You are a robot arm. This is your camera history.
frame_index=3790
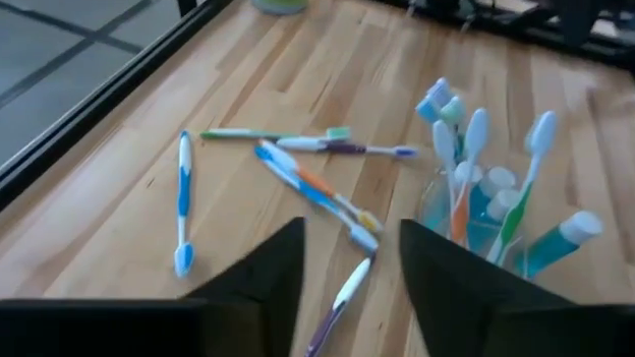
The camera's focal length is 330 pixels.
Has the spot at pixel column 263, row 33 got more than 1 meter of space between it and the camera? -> no
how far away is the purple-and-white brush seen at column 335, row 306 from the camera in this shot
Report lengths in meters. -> roughly 0.305 meters
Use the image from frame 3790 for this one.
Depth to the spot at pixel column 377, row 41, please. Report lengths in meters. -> roughly 0.567 meters
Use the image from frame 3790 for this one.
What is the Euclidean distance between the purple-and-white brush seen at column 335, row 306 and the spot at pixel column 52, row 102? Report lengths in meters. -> roughly 1.797 meters
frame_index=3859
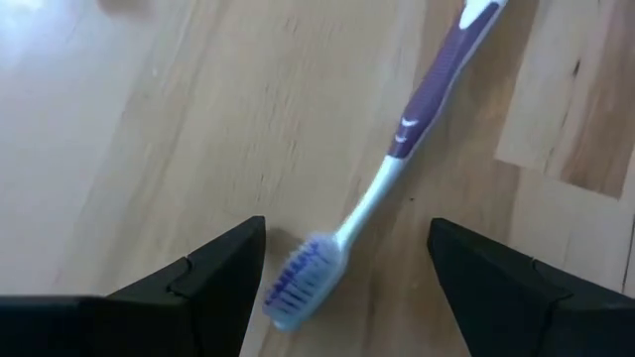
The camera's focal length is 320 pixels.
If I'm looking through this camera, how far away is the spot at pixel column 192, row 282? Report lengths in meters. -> roughly 0.064 meters
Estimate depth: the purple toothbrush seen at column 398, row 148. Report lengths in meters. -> roughly 0.104 meters
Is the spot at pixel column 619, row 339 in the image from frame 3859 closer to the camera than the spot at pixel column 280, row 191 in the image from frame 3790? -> yes
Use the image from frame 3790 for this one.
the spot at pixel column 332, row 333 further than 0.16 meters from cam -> yes
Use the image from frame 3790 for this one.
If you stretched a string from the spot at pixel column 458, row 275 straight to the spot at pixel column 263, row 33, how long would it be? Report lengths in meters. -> roughly 0.556 meters
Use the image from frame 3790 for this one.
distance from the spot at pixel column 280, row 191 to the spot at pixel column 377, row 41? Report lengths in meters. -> roughly 0.347 meters
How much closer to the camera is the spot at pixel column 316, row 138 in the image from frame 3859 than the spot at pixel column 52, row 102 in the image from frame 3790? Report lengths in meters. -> 1.406 meters
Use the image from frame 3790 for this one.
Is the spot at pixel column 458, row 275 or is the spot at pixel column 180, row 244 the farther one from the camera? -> the spot at pixel column 180, row 244
